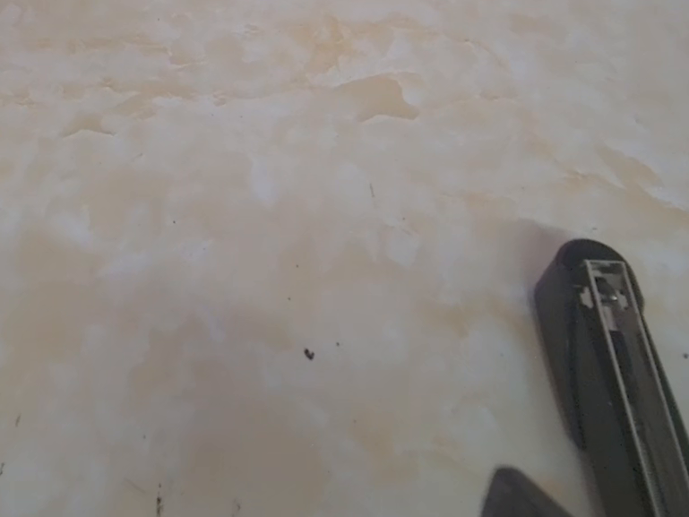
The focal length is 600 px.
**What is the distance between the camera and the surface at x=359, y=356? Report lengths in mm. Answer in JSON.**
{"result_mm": 251}

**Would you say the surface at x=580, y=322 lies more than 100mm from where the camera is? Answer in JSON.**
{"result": true}

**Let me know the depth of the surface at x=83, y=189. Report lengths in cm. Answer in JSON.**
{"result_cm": 26.3}

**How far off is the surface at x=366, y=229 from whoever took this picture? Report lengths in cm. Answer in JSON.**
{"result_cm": 27.7}

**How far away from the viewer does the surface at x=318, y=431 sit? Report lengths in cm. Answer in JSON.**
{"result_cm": 23.6}

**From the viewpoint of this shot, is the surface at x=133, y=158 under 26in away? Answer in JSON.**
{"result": true}

